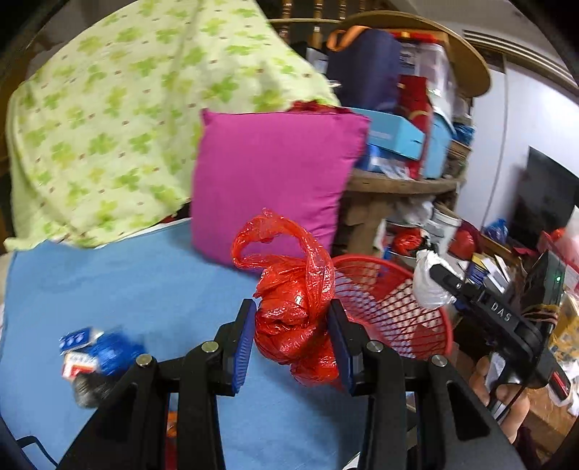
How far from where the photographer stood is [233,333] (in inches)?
3.35

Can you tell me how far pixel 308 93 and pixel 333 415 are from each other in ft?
2.491

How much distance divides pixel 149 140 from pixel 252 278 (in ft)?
2.525

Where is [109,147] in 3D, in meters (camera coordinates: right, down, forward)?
(-0.754, -0.423, 0.633)

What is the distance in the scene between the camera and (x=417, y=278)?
205 mm

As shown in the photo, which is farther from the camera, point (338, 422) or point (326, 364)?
point (338, 422)

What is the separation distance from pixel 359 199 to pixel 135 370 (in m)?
0.589

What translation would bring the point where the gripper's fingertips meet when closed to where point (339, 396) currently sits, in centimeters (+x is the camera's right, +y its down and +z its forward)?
(7.8, 19.4, 15.0)

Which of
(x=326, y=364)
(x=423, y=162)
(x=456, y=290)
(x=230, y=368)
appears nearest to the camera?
(x=230, y=368)

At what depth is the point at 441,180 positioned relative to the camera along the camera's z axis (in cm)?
110.0

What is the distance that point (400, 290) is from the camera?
380 millimetres

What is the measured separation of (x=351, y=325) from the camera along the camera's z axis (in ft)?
0.298

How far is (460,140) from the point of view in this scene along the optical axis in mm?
1088

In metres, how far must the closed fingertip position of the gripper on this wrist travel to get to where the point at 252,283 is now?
0.369

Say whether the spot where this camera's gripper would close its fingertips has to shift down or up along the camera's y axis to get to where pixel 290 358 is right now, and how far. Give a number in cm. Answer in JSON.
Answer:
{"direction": "down", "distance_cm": 2.4}

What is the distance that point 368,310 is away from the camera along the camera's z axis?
1.387ft

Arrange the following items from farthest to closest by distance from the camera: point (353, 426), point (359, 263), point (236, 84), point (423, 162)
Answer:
point (423, 162)
point (236, 84)
point (359, 263)
point (353, 426)

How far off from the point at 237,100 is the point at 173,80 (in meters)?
0.384

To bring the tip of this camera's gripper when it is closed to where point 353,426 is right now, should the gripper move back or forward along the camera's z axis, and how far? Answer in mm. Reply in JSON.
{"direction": "forward", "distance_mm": 103}

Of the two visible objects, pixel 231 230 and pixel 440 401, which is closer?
pixel 440 401

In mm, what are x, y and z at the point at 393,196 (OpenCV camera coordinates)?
(358, -177, 687)

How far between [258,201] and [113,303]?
1.286 feet

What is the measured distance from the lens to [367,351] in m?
0.072

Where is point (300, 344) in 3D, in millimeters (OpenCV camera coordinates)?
(6, 50, 110)

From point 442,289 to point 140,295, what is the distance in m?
0.529

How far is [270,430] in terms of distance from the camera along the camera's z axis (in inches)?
8.84
